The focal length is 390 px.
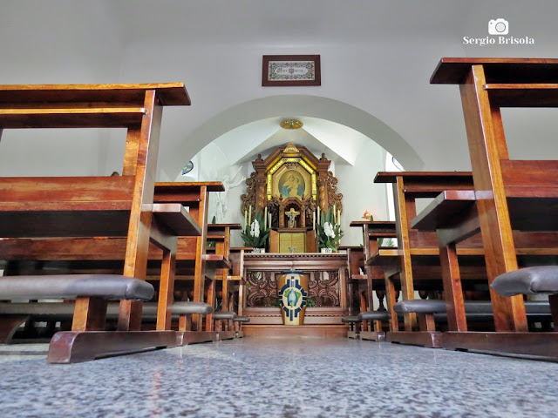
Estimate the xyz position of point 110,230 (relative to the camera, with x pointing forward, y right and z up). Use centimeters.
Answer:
(158, -69, -9)

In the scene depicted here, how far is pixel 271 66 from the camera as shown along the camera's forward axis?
4137 mm

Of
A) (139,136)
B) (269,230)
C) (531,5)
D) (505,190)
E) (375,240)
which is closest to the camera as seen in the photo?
(505,190)

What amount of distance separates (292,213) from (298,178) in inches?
38.1

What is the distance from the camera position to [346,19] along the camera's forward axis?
3.95 metres

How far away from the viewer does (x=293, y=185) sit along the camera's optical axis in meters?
8.63

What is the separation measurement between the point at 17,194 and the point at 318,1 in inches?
135

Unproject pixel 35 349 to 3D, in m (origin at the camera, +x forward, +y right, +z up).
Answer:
(1.25, -0.78, -0.45)

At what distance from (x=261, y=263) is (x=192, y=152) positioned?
61.9 inches

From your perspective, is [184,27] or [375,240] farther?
[184,27]

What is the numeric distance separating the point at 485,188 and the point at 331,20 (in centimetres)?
331

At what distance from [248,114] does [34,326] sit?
2.79 m

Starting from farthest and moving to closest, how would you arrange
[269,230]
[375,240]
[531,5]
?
[269,230], [531,5], [375,240]

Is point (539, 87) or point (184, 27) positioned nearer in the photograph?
point (539, 87)

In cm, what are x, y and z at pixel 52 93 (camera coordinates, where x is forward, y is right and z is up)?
(138, -80, 41)

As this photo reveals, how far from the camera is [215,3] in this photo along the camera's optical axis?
3787 millimetres

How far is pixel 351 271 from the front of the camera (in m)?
3.54

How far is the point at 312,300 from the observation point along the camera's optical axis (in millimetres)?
4617

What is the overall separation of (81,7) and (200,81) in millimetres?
1192

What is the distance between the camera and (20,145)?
8.72ft

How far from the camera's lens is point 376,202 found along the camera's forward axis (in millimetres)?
8250

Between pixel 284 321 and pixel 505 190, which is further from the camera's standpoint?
pixel 284 321

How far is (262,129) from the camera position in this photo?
8.36 metres
